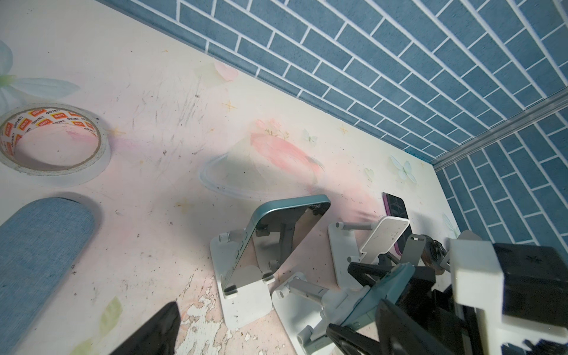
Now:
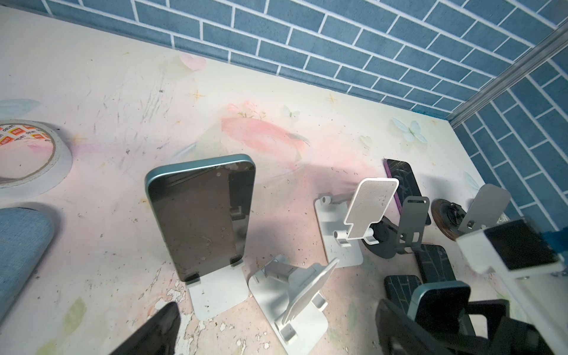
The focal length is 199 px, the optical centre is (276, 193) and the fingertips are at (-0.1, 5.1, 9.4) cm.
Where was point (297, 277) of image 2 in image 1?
[331, 298]
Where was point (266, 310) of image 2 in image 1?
[288, 325]
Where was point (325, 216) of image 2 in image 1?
[337, 240]
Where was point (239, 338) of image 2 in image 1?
[261, 349]
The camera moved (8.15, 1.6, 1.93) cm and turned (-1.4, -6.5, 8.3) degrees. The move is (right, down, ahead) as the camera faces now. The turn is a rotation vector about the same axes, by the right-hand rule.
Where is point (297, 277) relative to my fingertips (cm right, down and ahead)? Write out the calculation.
In image 1: (331, 298)
Lens distortion: small
Corrected for the turn = (331, 298) rotated by (1.4, 6.5, -8.3) degrees = (370, 285)
Parallax in x = 370 - 297 = 73 px
Pixels from centre = 370 - 276 = 94 px
Depth = (focal length * move right - pixels from centre * move ahead) / parallax = (199 * 8.15 - 94 * 1.93) / 73 = (1621.85 - 181.42) / 73 = 1440.43 / 73 = 19.7 cm
Right of the camera ~ 2.1 cm
Down from the camera ~ 7.7 cm
Offset = (right, down, depth) - fingertips = (2.1, 7.7, 19.7) - (-0.1, 5.1, 9.4) = (2.2, 2.6, 10.3) cm
Between the fingers? no
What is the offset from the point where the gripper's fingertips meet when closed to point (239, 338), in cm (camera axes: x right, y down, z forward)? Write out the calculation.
In image 1: (261, 349)
Lens distortion: small
Corrected for the turn = (261, 349) rotated by (1.4, 6.5, -8.3) degrees = (306, 341)
Parallax in x = 306 - 239 = 67 px
Pixels from centre = 306 - 276 = 30 px
Depth = (focal length * move right - pixels from centre * move ahead) / parallax = (199 * 8.15 - 30 * 1.93) / 67 = (1621.85 - 57.9) / 67 = 1563.95 / 67 = 23.3 cm
Right of the camera ~ -4.3 cm
Down from the camera ~ 15.8 cm
Offset = (right, down, depth) - fingertips = (-4.3, 15.8, 23.3) - (-0.1, 5.1, 9.4) = (-4.2, 10.7, 13.9) cm
Between the fingers? no
